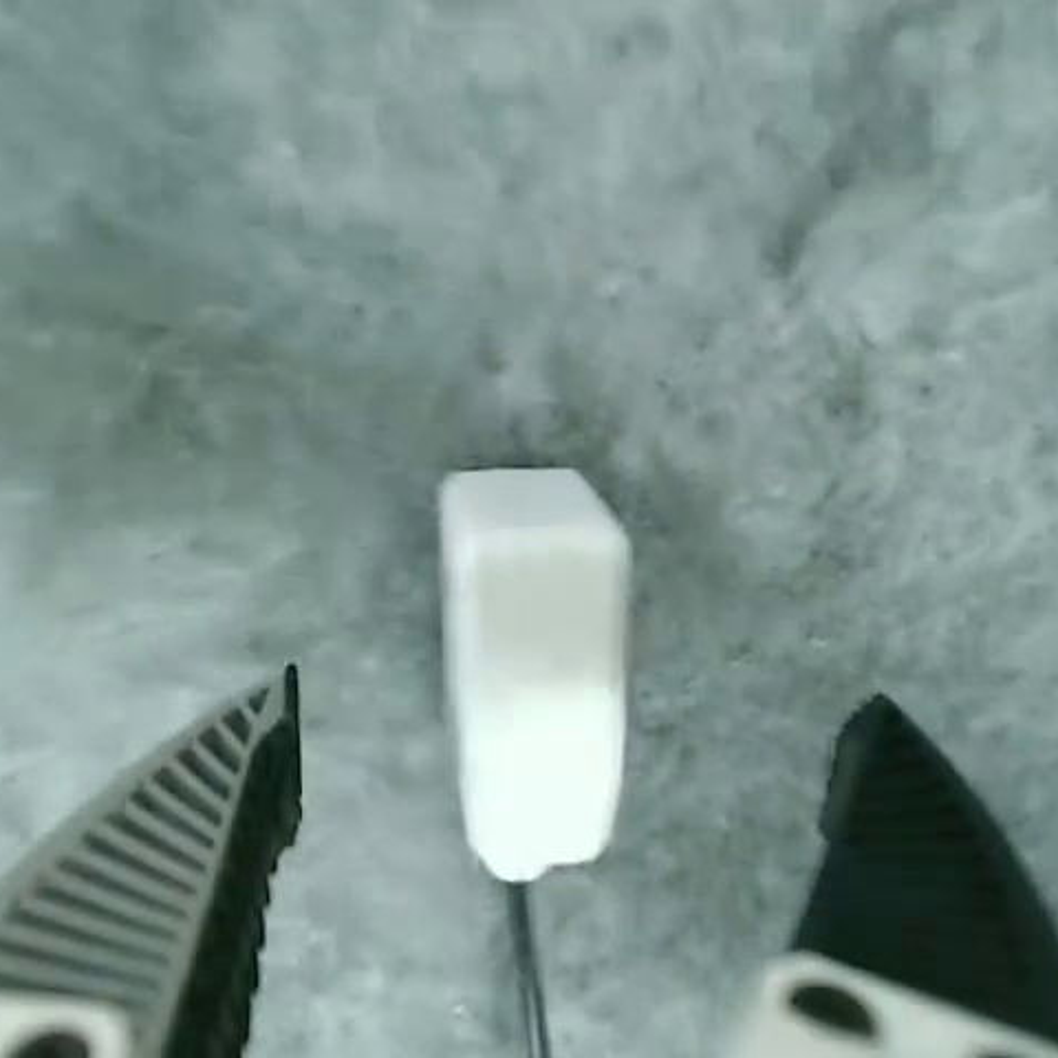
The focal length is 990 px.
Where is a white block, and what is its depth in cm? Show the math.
Location: (534, 664)
Opposite edges: (532, 470), (547, 868)
Span in pixels = sqrt((547 - 532)**2 + (868 - 470)**2) = 398 px
Physical span ~ 5.4 cm
Distance = focal length * physical span / span in pixels = 990 * 5.4 / 398 = 13.4 cm
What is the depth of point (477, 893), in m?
0.167
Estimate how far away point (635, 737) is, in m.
0.155
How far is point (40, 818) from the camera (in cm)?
16.8
